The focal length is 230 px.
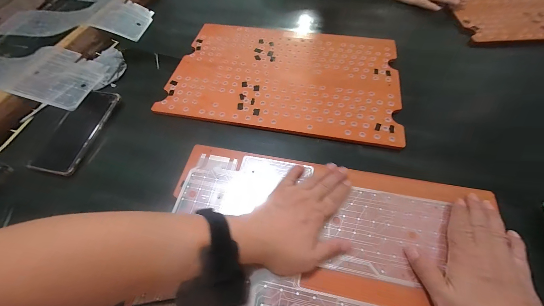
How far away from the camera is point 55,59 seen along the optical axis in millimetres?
465

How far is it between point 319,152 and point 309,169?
45mm

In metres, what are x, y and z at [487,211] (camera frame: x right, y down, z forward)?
(0.272, 0.074, 0.292)

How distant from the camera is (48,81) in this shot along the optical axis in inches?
17.18

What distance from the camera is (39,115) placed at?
43.5 cm

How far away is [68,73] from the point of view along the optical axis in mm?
452

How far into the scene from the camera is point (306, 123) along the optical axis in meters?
0.39

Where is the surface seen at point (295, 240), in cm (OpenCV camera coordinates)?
(2.6, 9.7, 25.7)

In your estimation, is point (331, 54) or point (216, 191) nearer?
point (216, 191)

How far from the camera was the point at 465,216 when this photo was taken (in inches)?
11.26

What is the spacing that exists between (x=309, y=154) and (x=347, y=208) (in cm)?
10.2

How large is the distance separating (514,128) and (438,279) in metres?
1.44

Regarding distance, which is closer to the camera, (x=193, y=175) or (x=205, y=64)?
(x=193, y=175)

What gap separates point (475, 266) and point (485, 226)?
57 mm

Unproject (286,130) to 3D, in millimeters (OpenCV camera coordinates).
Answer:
(25, -37, 384)

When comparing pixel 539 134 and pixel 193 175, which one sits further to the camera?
pixel 539 134

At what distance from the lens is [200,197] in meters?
0.33

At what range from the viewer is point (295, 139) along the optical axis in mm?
379

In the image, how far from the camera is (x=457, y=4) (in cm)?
52.3

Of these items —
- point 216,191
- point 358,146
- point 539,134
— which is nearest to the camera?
point 216,191

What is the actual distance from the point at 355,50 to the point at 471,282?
1.382ft

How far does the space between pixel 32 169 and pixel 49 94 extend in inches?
5.99

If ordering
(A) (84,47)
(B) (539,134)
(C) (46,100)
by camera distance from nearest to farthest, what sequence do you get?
(C) (46,100) < (A) (84,47) < (B) (539,134)
